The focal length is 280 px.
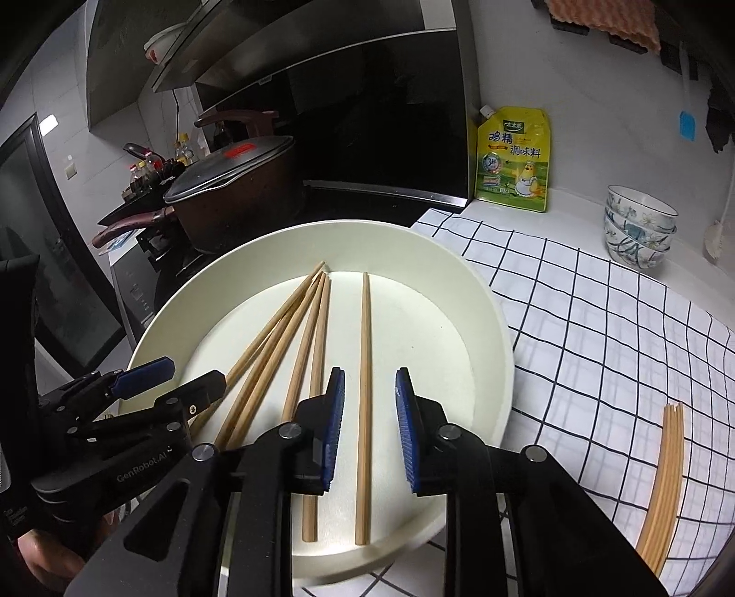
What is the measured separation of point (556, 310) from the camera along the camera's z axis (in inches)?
9.53

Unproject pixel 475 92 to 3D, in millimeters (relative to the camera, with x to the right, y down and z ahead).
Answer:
(164, -342, 315)

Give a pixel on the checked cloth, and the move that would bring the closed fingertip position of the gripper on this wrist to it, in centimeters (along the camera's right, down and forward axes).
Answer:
(597,322), offset (23.5, -2.7, 9.2)

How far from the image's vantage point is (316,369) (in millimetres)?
210

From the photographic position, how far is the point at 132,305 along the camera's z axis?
0.402 meters

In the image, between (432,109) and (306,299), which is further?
(432,109)

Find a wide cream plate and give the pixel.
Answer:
(500, 344)

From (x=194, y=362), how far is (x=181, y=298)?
64 mm

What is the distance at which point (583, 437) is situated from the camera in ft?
0.507

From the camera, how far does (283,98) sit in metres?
0.462

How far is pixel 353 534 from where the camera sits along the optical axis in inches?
5.01

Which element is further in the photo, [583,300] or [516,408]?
[583,300]

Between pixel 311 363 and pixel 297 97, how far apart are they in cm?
54.1

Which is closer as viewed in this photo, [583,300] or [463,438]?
[463,438]

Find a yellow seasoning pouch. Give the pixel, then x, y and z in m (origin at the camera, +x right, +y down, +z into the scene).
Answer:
(512,160), at (0.230, -0.245, 0.363)

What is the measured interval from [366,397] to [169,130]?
1.463 m

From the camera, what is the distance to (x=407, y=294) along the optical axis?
0.837 ft

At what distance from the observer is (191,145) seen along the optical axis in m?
0.771

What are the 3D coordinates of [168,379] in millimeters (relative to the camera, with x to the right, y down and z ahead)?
(-153, 50, 172)

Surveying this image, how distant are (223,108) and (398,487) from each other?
3.035ft
